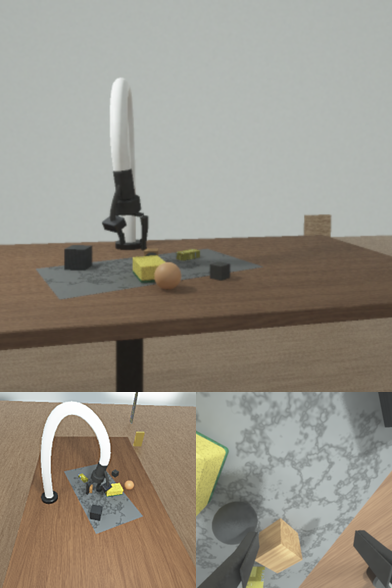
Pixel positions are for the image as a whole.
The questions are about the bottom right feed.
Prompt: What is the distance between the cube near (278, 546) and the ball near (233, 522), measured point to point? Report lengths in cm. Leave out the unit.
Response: 4.8

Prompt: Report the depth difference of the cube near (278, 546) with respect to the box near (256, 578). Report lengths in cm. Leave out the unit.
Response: -5.6

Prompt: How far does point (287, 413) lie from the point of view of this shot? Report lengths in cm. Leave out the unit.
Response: 8.9

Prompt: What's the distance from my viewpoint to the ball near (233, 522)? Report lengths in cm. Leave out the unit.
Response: 9.0

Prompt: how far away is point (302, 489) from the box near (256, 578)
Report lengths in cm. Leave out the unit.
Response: 14.9

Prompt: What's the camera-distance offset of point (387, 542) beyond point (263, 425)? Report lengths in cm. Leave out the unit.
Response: 9.5

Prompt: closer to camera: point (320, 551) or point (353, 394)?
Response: point (353, 394)

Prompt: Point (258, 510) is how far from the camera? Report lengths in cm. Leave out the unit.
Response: 12.9

